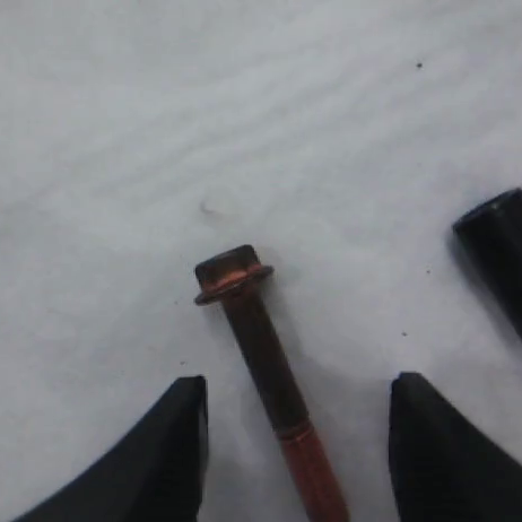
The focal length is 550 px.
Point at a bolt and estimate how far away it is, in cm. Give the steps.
Pixel: (228, 277)
Edge pixels: (224, 254), (299, 494)
Span in the image = √((299 - 224)² + (494 - 254)²) = 251 px
Physical span ≈ 6.3 cm
Distance from the camera = focal length × physical span / span in the image = 550 × 6.3 / 251 = 13.8 cm
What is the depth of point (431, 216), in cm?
14.2
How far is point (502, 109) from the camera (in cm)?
13.8
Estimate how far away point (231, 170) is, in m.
0.146
